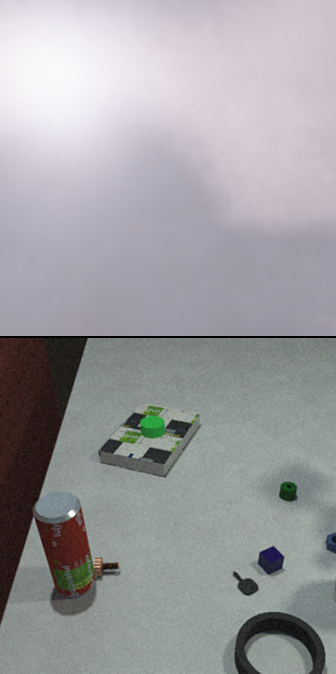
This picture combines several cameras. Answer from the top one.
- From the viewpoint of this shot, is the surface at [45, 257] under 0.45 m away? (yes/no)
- Yes
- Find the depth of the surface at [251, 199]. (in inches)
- 10.3 in
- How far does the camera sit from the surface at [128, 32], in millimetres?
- 265 mm
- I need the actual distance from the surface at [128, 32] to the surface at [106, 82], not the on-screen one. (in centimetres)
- 2.1 cm
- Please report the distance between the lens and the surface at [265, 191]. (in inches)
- 10.3 in
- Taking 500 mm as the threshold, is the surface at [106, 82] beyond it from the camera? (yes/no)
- No
